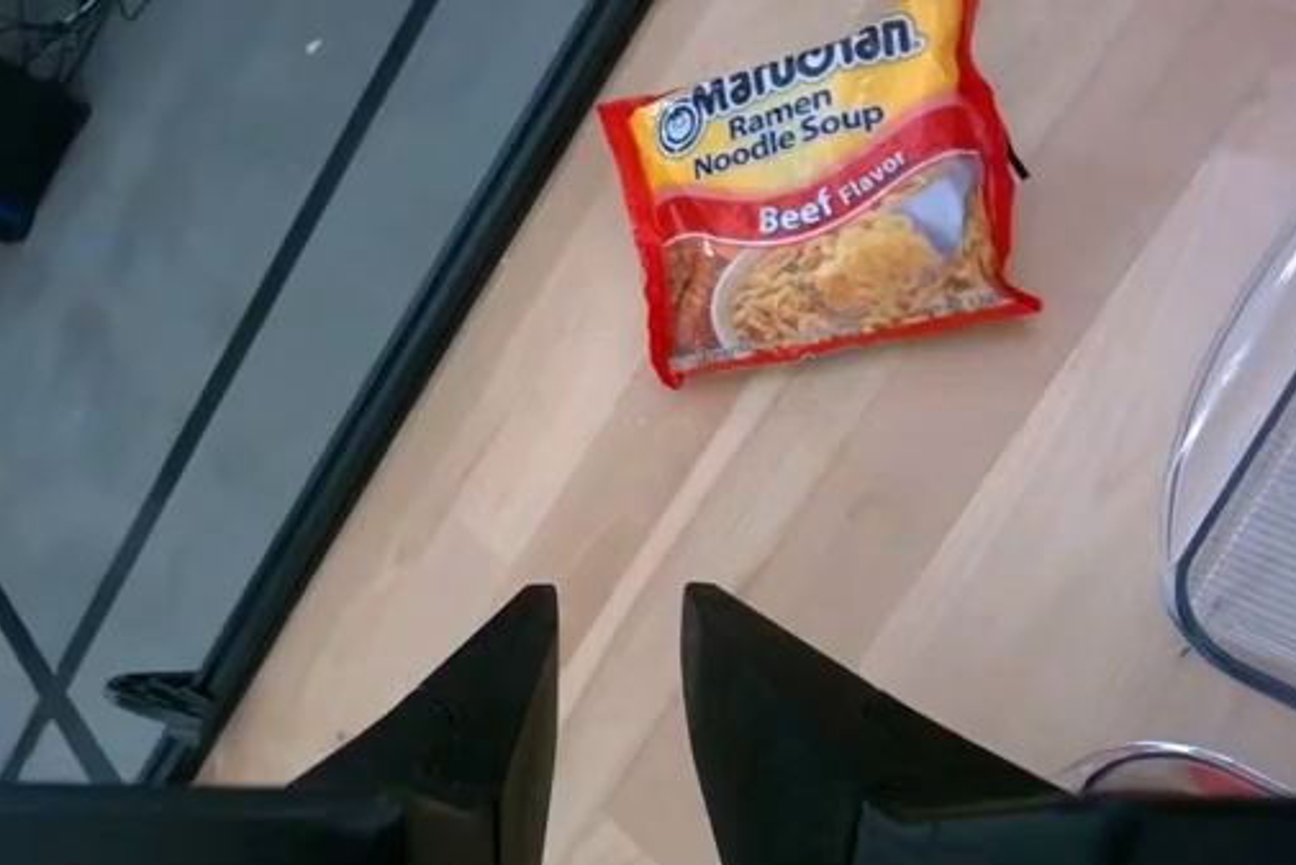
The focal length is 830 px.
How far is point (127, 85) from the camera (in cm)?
239.4
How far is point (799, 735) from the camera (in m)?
0.07
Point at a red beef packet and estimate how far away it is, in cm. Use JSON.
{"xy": [827, 191], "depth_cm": 29.3}
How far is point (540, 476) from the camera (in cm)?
38.2
